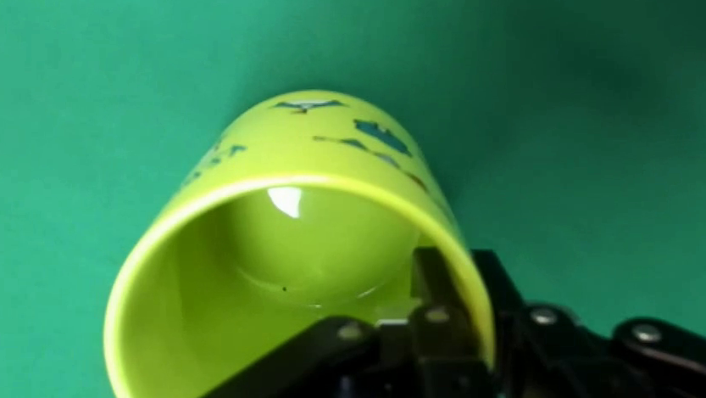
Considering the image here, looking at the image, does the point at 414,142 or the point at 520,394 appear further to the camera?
the point at 414,142

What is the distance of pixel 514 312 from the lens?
0.429ft

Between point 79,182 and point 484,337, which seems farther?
point 79,182

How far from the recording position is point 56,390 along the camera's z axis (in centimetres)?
25.4

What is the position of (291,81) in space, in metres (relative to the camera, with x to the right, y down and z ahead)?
(-0.021, -0.040, 0.215)

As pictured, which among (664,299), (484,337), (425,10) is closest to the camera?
(484,337)

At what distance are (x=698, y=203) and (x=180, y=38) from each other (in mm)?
191

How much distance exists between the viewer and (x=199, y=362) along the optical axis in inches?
6.57

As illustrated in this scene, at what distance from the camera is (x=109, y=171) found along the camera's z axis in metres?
0.23

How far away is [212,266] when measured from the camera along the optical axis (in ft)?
0.66

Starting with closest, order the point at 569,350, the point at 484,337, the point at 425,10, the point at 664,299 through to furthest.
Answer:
the point at 569,350
the point at 484,337
the point at 425,10
the point at 664,299

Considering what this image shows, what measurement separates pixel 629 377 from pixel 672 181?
14.6 cm

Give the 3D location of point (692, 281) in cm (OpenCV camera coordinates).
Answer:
(12.7, 3.1, 23.4)

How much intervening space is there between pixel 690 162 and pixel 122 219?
20.6cm

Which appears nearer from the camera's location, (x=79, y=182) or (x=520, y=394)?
(x=520, y=394)

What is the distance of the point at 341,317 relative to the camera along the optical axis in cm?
12.2

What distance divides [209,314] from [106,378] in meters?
0.10

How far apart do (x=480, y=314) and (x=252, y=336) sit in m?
0.09

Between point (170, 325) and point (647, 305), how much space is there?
178 mm

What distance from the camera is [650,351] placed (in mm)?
114

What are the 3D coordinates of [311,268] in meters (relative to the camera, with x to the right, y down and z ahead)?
(-0.015, 0.025, 0.223)

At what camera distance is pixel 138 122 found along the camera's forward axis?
220 millimetres

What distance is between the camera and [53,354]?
0.817 ft
